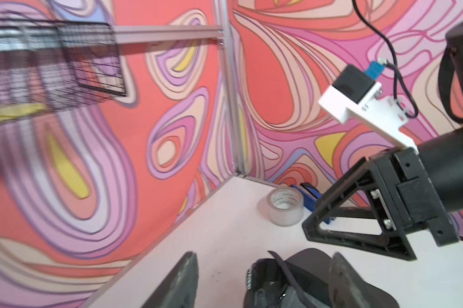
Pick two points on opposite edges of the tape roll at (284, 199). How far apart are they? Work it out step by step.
True size ≈ 10.3 cm
Opposite edges: (284, 187), (284, 226)
Size in the image = 226 - 187 = 39 px
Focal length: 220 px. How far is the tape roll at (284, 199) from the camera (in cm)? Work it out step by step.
Depth = focal length × true size / size in the image = 220 × 10.3 / 39 = 58.1 cm
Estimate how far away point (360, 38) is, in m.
0.516
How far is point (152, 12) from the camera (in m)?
0.518
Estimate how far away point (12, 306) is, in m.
0.368
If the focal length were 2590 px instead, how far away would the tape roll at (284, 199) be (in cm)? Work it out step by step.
Depth = focal length × true size / size in the image = 2590 × 10.3 / 39 = 684.0 cm
